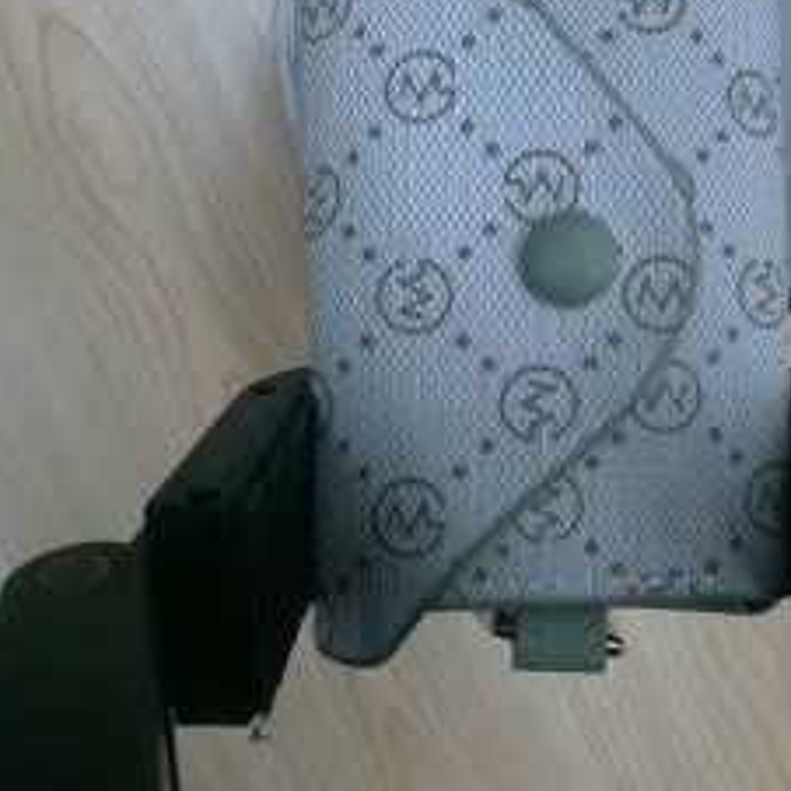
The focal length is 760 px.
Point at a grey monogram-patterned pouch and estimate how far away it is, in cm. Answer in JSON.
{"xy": [533, 89], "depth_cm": 7.8}
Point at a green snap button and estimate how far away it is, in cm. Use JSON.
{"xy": [572, 246], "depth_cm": 7.5}
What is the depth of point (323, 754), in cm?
23.1
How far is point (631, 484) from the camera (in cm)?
7.7
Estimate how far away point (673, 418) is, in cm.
7.7
